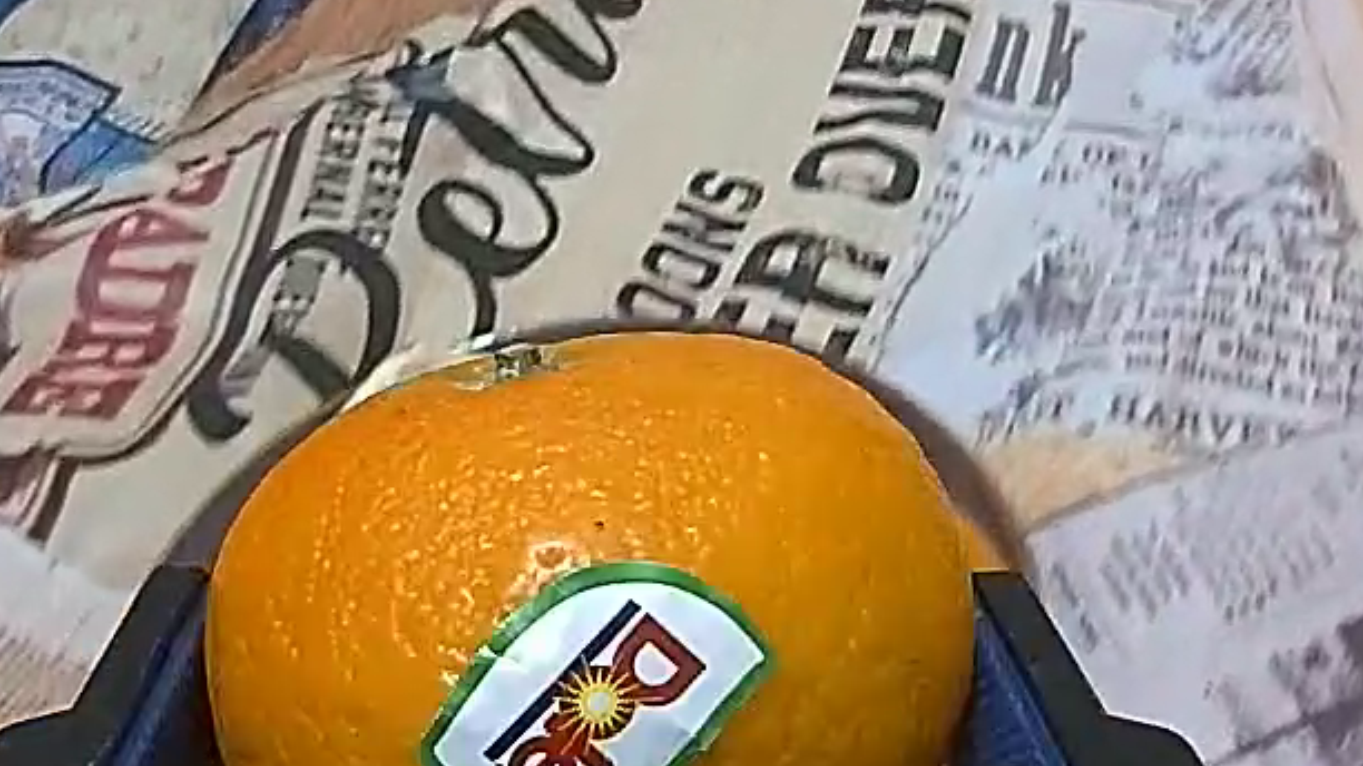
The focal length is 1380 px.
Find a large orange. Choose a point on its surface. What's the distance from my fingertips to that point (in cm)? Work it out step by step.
Where the fingertips would meet: pixel (589, 645), depth ≈ 12.9 cm
Large orange: pixel (586, 651), depth ≈ 8.1 cm
Forward = object depth − fingertip depth = 8.1 − 12.9 = -4.8 cm
Right of the fingertips ≈ -0.1 cm
Down from the fingertips ≈ -1.3 cm
Straight-line distance = √(forward² + right² + down²) = √((-4.8)² + (-0.1)² + (-1.3)²) = 5.0 cm
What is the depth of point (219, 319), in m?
0.414
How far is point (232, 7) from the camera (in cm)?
101.0
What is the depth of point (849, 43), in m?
0.474
